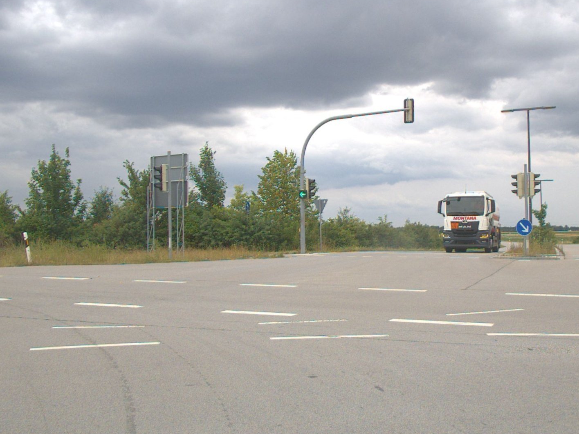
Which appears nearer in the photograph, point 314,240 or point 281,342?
point 281,342

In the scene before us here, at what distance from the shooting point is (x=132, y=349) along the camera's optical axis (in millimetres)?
7870

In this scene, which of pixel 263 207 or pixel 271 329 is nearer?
pixel 271 329

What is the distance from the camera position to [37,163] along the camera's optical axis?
33820 mm

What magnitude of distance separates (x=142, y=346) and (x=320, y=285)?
6.96 metres

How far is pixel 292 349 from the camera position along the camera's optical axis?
24.9 ft

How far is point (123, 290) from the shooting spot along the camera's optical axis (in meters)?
14.3

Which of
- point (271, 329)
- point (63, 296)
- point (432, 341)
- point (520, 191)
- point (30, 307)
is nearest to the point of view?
point (432, 341)

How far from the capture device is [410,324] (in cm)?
908

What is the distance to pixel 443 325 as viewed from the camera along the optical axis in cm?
894

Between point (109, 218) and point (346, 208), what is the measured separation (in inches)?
655

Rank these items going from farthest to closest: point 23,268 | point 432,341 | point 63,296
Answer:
point 23,268, point 63,296, point 432,341

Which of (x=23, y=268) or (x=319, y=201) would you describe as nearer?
(x=23, y=268)

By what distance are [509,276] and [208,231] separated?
20.4 meters

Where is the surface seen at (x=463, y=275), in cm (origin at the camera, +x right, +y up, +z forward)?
(442, -141, 1659)

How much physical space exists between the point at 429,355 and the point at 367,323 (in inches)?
87.7

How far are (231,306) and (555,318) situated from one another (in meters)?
5.25

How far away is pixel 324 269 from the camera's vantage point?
61.8 feet

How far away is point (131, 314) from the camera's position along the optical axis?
10637 millimetres

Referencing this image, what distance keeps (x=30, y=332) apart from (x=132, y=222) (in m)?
25.1

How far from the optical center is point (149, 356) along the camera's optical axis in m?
7.40

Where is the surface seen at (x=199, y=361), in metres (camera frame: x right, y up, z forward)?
(-0.96, -1.47, 7.16)

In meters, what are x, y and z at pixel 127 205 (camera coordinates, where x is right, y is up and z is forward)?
(-8.38, 0.55, 34.70)
